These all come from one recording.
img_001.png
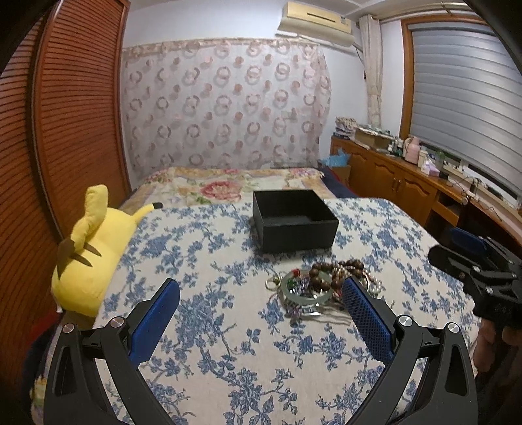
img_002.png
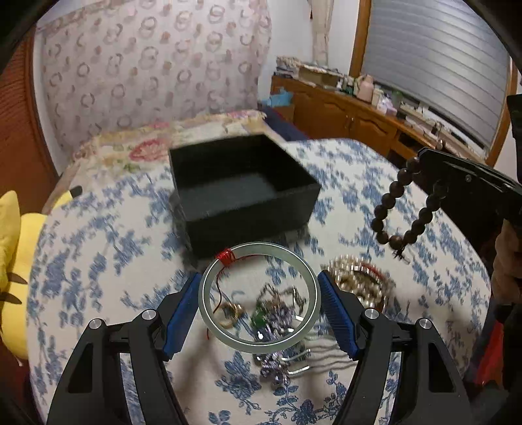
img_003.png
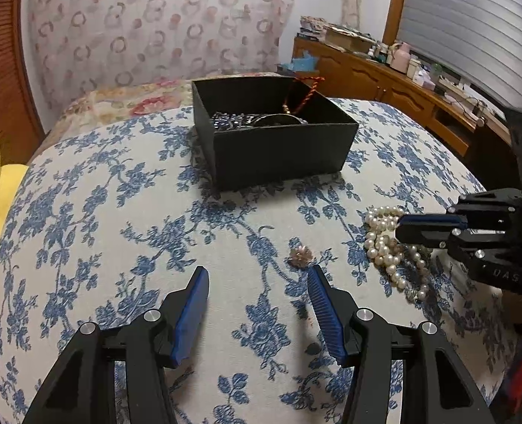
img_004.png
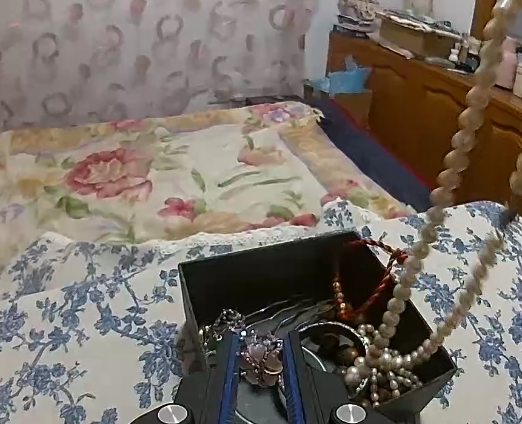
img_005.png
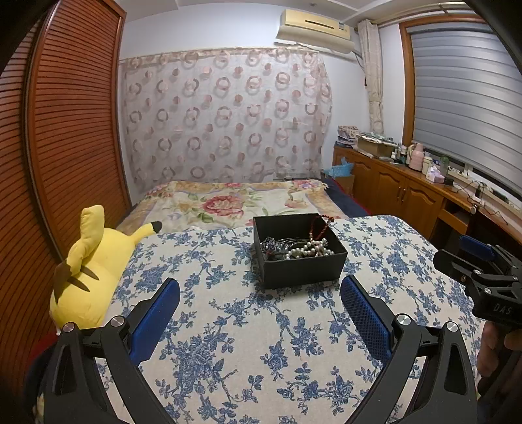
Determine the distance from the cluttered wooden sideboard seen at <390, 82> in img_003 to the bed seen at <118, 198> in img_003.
1579 mm
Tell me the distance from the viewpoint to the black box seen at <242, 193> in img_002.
249 mm
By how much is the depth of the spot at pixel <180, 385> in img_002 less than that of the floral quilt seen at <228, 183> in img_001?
1209 mm
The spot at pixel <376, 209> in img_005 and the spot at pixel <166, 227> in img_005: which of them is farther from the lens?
the spot at pixel <376, 209> in img_005
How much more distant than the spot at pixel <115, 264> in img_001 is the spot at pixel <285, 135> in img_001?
1631 mm
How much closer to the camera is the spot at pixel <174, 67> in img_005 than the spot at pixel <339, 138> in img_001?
616 mm
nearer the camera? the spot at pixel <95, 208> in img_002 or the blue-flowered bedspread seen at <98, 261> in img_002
the blue-flowered bedspread seen at <98, 261> in img_002
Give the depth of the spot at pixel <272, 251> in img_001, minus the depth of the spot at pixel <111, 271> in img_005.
-133 mm
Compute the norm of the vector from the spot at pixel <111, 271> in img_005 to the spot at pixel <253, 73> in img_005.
2109 mm
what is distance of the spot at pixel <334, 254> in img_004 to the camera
265 mm
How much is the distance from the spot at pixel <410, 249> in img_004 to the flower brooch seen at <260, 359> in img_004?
200 mm
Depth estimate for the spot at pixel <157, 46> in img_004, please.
1777 mm
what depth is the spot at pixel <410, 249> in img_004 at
341 mm
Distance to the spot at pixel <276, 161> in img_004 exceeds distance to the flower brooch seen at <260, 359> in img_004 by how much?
859 mm
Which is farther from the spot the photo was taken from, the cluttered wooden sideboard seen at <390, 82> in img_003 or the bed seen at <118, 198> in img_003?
the cluttered wooden sideboard
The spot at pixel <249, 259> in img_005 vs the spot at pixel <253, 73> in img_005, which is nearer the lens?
the spot at pixel <249, 259> in img_005
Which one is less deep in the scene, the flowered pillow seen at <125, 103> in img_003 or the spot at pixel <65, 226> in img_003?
the spot at pixel <65, 226> in img_003
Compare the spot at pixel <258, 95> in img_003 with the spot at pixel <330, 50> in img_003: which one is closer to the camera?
the spot at pixel <258, 95> in img_003
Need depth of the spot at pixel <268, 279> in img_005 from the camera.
277 mm
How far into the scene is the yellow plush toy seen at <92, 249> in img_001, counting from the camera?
419 mm
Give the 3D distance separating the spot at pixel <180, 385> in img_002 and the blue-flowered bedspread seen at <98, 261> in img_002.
151 mm
